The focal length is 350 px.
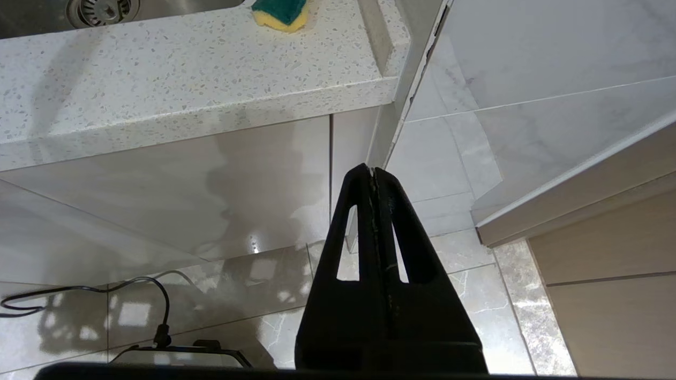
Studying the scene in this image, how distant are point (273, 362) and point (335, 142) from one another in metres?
0.787

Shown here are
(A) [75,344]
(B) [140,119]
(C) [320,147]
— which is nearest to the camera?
(B) [140,119]

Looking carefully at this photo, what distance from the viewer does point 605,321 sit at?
76.9cm

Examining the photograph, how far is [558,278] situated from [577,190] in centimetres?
37.0

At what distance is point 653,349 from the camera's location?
671 mm

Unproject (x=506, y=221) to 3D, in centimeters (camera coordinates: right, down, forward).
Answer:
(41.9, 7.9, 84.9)

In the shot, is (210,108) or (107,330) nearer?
(210,108)

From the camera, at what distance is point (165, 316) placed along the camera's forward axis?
0.952 m

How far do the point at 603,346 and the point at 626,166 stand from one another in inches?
21.09

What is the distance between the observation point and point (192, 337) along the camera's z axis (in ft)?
3.155

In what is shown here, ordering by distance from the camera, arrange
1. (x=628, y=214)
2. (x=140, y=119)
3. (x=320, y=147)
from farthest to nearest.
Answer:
(x=628, y=214) → (x=320, y=147) → (x=140, y=119)

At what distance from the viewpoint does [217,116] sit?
0.916 ft

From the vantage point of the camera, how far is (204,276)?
3.234 feet

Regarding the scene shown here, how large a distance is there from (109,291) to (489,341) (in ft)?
3.587

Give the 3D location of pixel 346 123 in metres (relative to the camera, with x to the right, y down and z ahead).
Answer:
(0.009, -0.072, 0.370)

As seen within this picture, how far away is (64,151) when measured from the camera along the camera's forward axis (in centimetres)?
28.1

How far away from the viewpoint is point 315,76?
276mm

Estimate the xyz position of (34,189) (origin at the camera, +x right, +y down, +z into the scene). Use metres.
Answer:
(-0.323, -0.001, 0.362)

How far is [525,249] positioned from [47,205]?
1.054 m

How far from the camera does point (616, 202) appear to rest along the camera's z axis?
1.903 ft

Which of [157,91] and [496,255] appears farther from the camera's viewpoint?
[496,255]

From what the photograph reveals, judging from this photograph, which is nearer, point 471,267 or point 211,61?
point 211,61

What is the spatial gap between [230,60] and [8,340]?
3.931 ft
